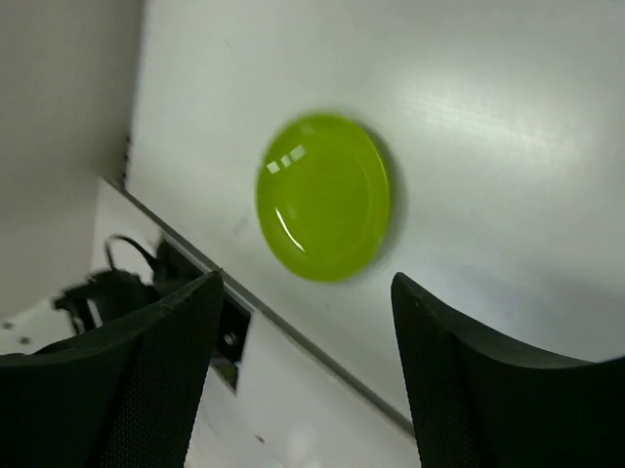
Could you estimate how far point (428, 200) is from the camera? Depth: 0.294 m.
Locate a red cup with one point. I can't see the red cup here.
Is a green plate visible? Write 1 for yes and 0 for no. 1
